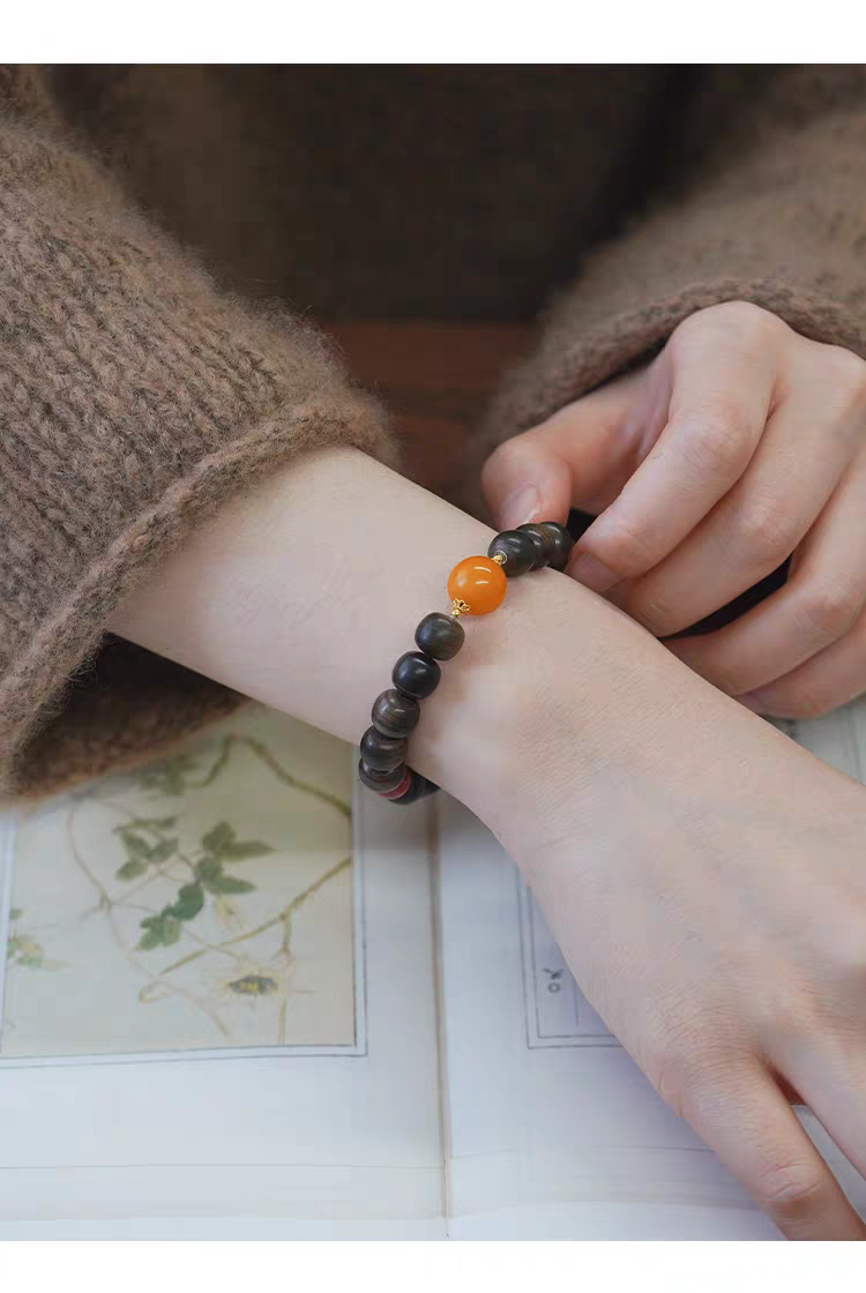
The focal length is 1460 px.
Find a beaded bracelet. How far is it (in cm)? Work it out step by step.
Location: (446, 643)
Edges: (364, 783), (529, 524)
Apparent size = sqrt((529 - 364)**2 + (783 - 524)**2) = 307 px
True size ~ 5.7 cm
Depth = focal length * true size / apparent size = 1460 * 5.7 / 307 = 27.1 cm
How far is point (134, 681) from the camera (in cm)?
31.8
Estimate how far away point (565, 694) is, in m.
0.272
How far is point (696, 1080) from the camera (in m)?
0.261
